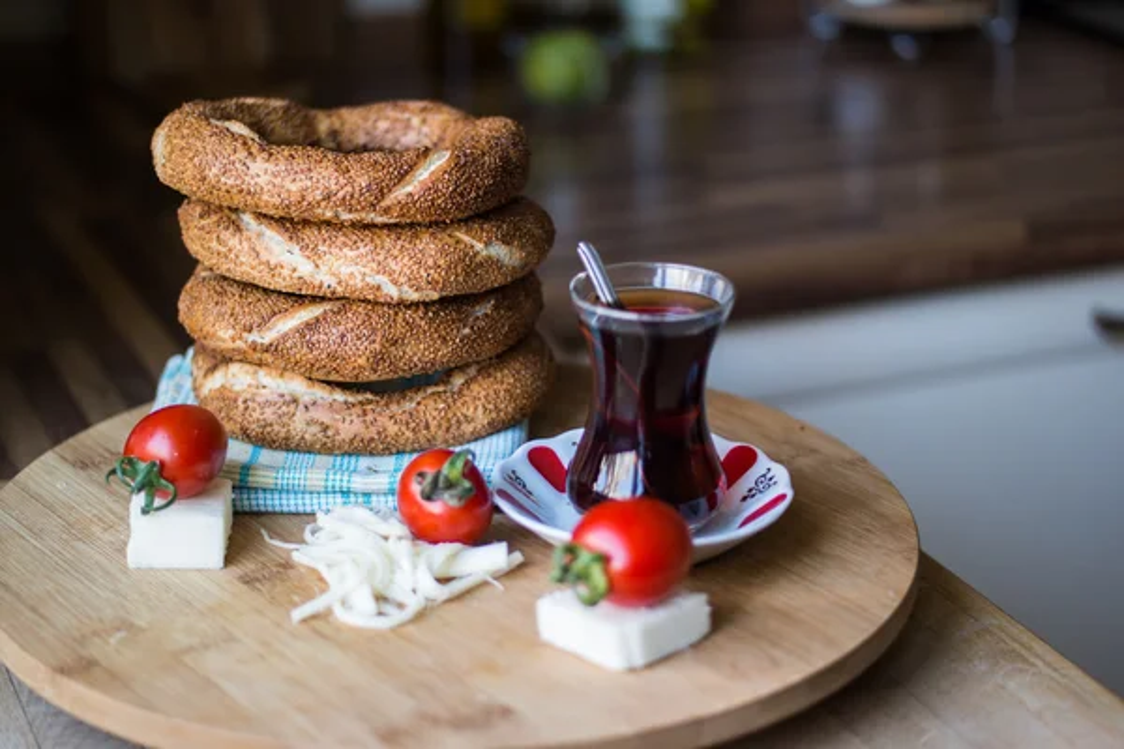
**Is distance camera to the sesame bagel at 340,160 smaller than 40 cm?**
no

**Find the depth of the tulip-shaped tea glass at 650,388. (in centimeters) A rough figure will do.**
Maybe 82 cm.

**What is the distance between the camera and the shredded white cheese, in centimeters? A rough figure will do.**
It's 82 cm away.

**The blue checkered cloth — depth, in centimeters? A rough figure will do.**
I'd say 89 cm.

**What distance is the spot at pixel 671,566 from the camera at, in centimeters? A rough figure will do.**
Estimated at 77 cm.

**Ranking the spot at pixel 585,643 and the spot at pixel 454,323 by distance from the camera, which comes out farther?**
The spot at pixel 454,323 is farther.

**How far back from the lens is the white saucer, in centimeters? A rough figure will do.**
Close to 81 cm.

